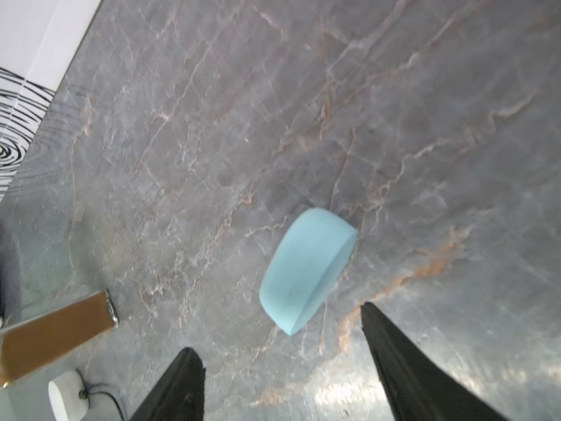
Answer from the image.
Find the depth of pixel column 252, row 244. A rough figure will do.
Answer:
7 inches or so.
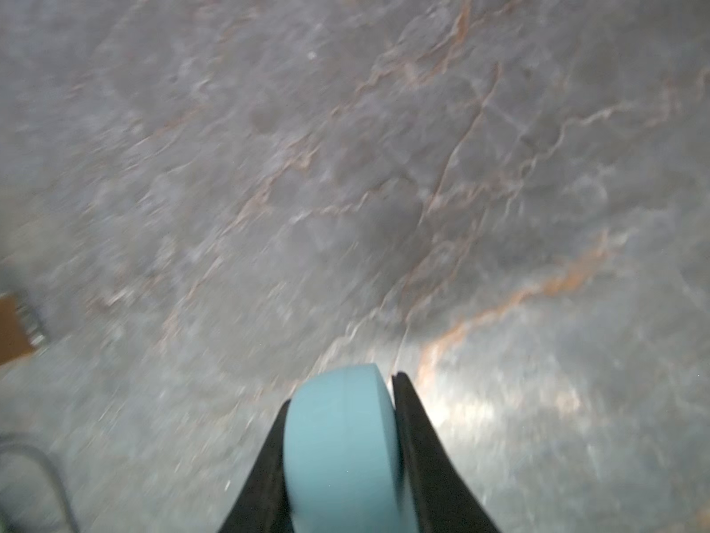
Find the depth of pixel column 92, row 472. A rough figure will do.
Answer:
7 inches or so.
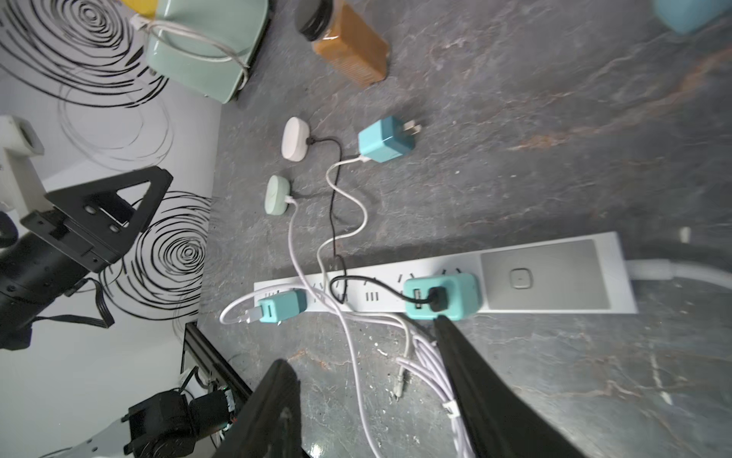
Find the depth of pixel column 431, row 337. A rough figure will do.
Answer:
9 inches or so.
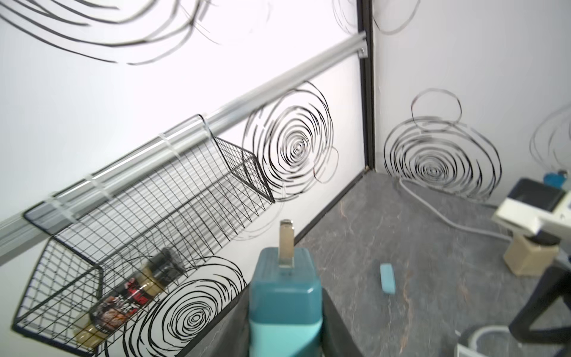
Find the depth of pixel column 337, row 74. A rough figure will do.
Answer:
23 inches or so.
